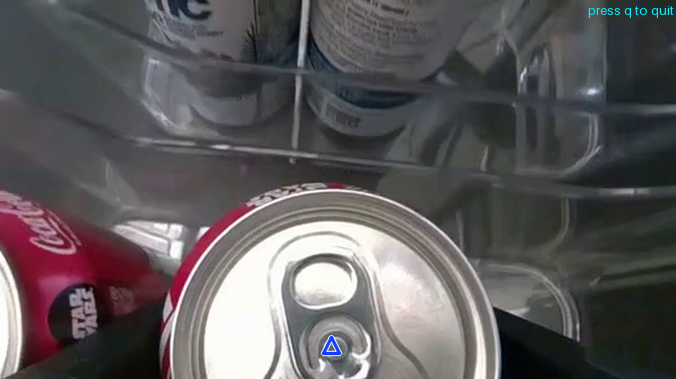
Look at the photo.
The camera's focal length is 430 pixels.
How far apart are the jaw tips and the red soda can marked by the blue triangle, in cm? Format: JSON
{"estimate_cm": 3}

